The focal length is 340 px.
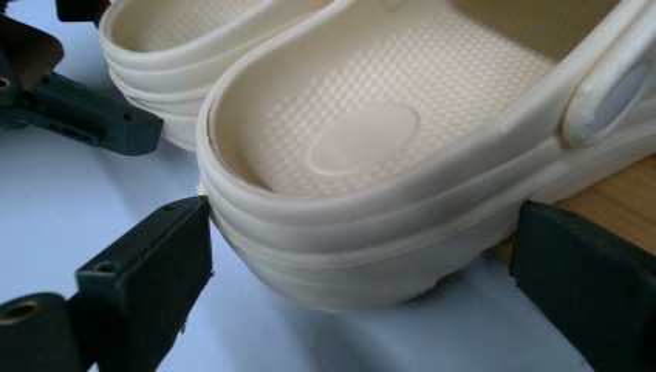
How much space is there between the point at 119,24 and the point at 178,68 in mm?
58

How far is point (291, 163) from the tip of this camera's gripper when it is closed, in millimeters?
33

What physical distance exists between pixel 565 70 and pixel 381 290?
0.065 meters

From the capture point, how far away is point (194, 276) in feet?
0.264

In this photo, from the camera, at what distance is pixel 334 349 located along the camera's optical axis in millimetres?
117

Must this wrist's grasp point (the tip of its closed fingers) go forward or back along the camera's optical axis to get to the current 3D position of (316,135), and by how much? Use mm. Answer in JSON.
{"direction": "forward", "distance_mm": 30}

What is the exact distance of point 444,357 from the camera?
10.9 centimetres

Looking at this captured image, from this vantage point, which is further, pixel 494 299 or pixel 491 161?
pixel 494 299

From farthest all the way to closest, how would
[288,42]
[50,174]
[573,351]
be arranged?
[50,174]
[288,42]
[573,351]

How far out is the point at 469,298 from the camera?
118 mm

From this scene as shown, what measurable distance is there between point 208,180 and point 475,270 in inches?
3.83

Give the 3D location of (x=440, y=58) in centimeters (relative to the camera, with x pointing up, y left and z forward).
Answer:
(5.8, -5.1, 15.2)

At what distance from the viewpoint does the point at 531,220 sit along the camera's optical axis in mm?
82

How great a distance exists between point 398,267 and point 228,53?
122 millimetres

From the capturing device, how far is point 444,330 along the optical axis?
0.372ft

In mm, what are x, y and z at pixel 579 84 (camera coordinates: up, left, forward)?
(21, -53, 71)

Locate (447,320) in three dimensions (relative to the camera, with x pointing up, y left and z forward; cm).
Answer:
(-4.6, -4.1, 11.5)

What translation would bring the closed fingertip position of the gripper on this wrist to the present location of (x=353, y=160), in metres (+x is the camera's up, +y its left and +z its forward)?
(0.016, -0.001, 0.017)

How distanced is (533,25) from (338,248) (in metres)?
0.133

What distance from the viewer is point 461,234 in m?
0.083

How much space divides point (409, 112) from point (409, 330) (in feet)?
0.277

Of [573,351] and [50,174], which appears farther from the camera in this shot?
[50,174]

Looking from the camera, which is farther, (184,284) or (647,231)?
(647,231)

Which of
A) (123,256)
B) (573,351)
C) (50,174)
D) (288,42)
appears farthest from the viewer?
(50,174)

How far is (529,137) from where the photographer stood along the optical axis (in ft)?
0.241

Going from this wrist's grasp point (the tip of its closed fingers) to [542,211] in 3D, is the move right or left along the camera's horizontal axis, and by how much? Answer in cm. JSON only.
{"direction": "right", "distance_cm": 4.2}

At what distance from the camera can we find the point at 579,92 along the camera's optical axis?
7.0cm
